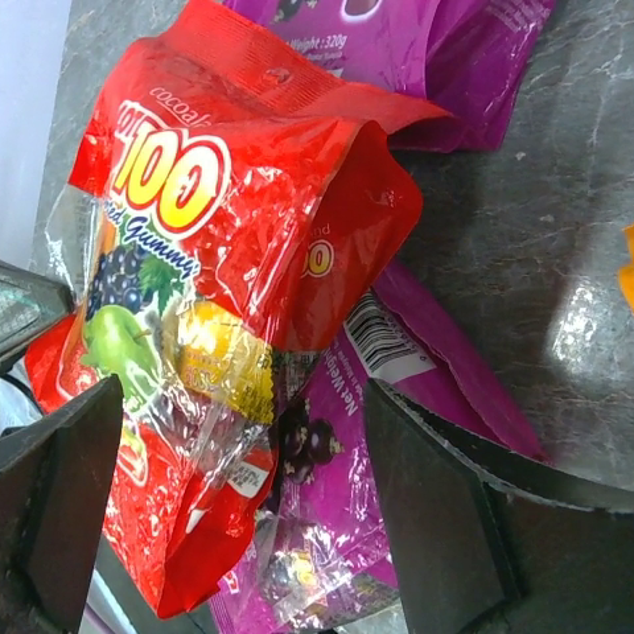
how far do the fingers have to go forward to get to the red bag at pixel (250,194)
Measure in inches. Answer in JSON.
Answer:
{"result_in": 1.3}
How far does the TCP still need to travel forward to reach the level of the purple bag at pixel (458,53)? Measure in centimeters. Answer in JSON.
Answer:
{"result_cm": 9.7}
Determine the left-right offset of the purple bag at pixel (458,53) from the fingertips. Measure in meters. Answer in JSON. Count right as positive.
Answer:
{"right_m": 0.072}
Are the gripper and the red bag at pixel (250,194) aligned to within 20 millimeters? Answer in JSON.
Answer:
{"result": false}
